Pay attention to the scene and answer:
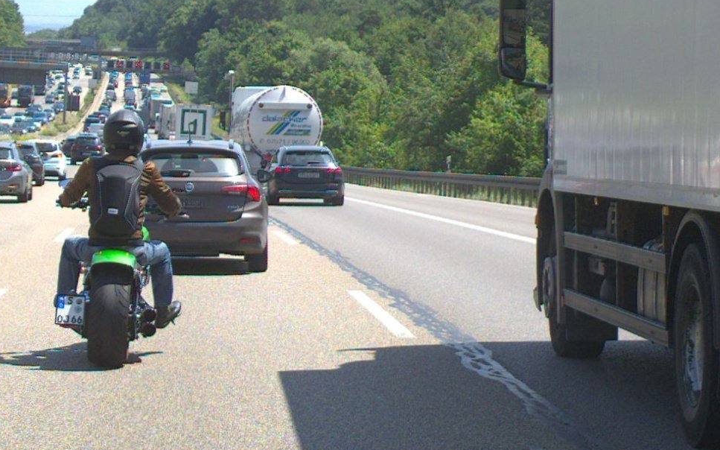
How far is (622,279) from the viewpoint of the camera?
52.8ft

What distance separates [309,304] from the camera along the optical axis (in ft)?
74.5

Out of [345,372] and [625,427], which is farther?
[345,372]

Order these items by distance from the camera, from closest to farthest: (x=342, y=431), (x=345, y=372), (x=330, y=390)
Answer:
(x=342, y=431) < (x=330, y=390) < (x=345, y=372)

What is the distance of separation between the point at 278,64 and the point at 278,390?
6445 cm

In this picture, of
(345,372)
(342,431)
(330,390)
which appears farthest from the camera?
(345,372)

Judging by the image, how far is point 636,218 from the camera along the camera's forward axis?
1643cm

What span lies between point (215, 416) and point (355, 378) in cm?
249

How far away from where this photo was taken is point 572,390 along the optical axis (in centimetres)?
1532

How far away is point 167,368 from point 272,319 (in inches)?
172

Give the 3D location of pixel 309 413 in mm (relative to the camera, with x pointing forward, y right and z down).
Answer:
(13973, -275, 1022)

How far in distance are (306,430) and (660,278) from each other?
3.14 metres

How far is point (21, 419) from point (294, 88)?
65932mm

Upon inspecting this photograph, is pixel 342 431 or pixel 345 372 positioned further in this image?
pixel 345 372

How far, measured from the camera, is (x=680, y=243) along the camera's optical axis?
14.8 meters

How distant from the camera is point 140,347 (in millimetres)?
15667

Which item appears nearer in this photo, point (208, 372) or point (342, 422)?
point (342, 422)

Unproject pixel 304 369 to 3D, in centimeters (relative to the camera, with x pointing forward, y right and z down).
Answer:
(1645, -35, 93)

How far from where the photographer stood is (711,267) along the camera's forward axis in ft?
41.6

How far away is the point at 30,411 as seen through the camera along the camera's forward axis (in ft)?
45.4

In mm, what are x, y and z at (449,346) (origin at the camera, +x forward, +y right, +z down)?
(18264, 638, 863)

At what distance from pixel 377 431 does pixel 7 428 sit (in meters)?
1.89

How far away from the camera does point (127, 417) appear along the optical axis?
44.7ft
